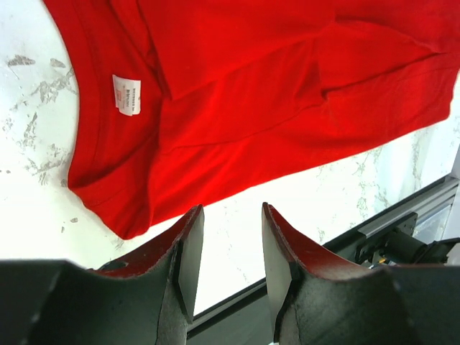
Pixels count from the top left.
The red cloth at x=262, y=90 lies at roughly 28.3 cm from the camera.
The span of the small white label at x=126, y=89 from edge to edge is 1.9 cm.
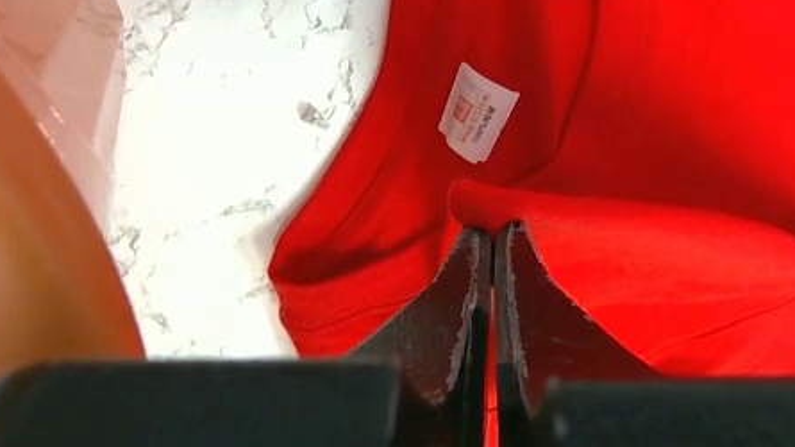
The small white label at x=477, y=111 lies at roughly 22.7 cm from the camera.
